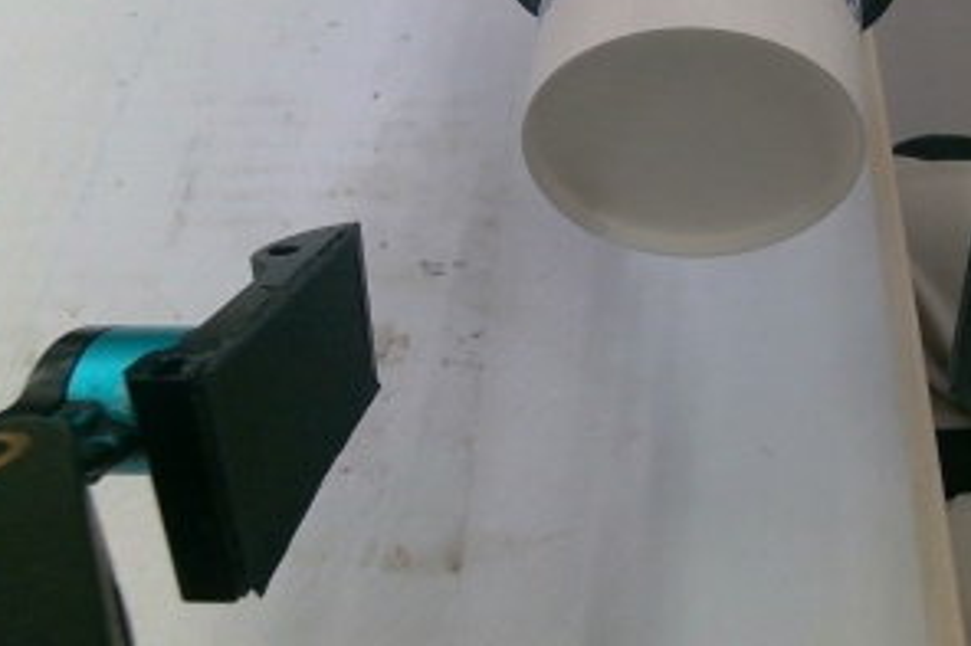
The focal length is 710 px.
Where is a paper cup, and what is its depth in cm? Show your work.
Pixel: (690, 113)
Edges: (536, 57), (857, 57)
Apparent size = 857 − 536 = 321 px
Real size ≈ 4.7 cm
Depth = focal length × real size / apparent size = 710 × 4.7 / 321 = 10.4 cm
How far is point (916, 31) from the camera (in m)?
1.04
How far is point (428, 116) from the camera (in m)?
0.28
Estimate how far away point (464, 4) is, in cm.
31.4
